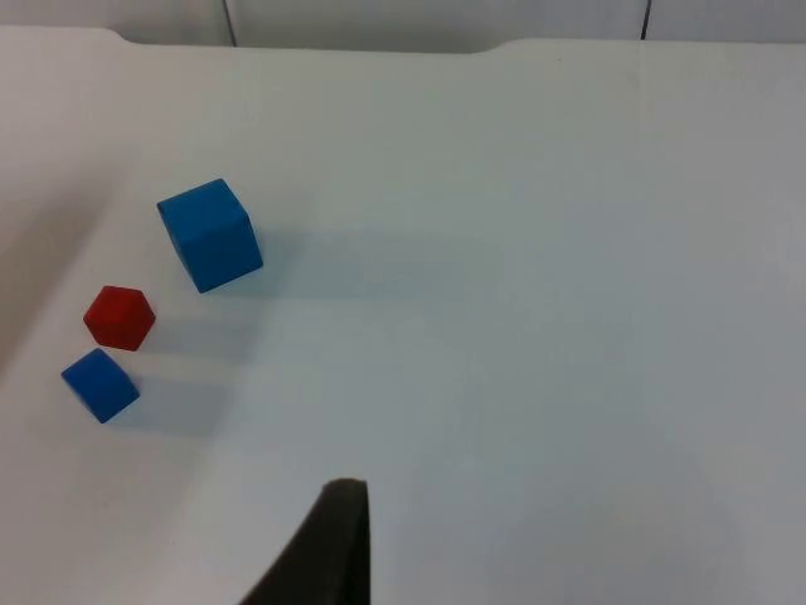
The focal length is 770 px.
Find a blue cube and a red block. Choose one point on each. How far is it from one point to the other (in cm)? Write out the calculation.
Blue cube: at (208, 226), depth ~ 51.7 cm
Red block: at (119, 318), depth ~ 49.8 cm
Difference across the image ~ 8.1 cm
Depth difference = 51.7 - 49.8 = 1.9 cm
Straight-line distance = sqrt(difference across the image**2 + depth difference**2) = sqrt(8.1**2 + 1.9**2) = 8.3 cm
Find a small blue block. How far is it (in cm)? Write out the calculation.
Location: (96, 378)
Edge pixels: (80, 358), (121, 409)
Size in the image = sqrt((121 - 80)**2 + (409 - 358)**2) = 65 px
Real size ~ 4.0 cm
Depth = focal length * real size / size in the image = 770 * 4.0 / 65 = 47.4 cm
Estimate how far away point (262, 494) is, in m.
0.439
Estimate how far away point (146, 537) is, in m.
0.427
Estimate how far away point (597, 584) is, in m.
0.394
